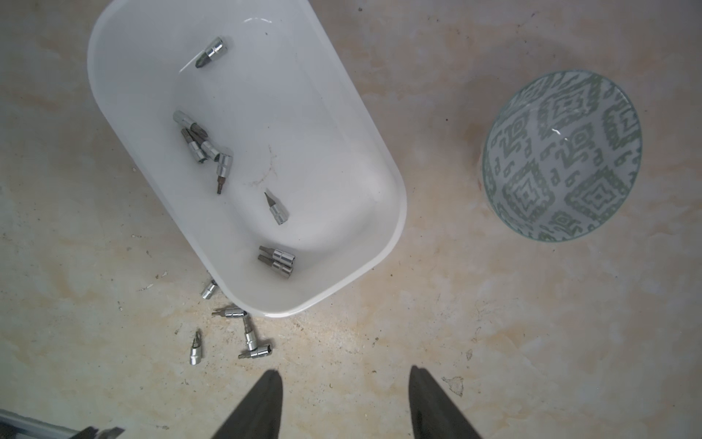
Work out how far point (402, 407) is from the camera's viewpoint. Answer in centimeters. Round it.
That's 28cm.

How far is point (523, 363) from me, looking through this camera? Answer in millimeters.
270mm, roughly.

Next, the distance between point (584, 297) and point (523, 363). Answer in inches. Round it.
approx 4in

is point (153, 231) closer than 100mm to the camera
No.

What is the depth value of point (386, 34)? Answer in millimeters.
Around 229mm.

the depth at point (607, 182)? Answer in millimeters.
It's roughly 201mm from the lens.

